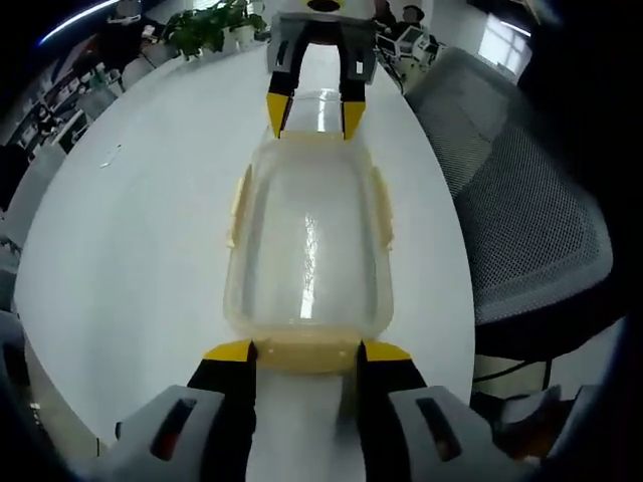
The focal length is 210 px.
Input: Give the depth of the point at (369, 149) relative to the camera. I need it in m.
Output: 0.242 m
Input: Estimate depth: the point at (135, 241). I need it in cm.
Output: 18.3 cm
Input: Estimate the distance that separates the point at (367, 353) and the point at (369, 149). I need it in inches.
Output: 9.1 in
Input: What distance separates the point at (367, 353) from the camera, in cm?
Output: 9.1 cm
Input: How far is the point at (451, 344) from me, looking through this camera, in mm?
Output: 144 mm
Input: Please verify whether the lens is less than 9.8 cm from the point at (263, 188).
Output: no
